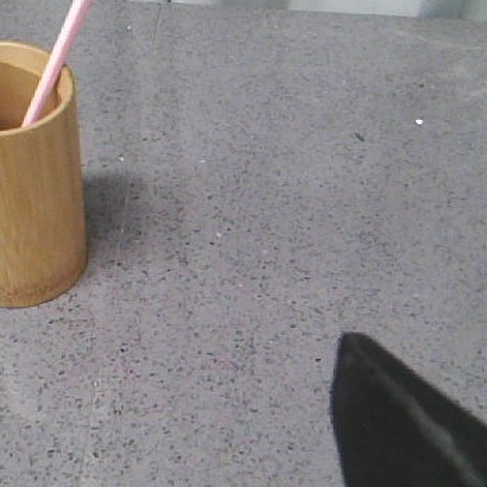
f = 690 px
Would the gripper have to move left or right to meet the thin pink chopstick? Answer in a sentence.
For the thin pink chopstick, it's left.
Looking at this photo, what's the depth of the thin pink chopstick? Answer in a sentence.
The depth is 0.331 metres.
